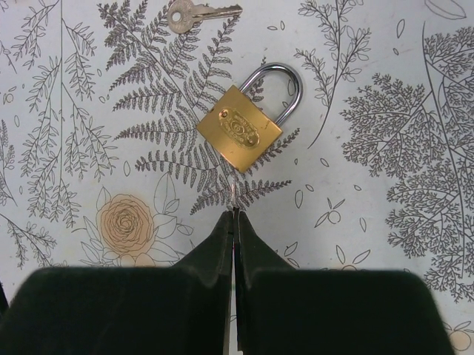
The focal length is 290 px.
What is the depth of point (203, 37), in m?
0.164
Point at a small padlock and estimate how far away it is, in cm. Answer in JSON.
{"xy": [240, 127], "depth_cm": 15.0}
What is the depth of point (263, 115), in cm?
14.8
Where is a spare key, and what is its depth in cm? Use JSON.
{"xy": [194, 14], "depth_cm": 16.4}
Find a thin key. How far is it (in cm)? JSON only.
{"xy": [233, 194], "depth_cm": 16.6}
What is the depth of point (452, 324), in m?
0.145
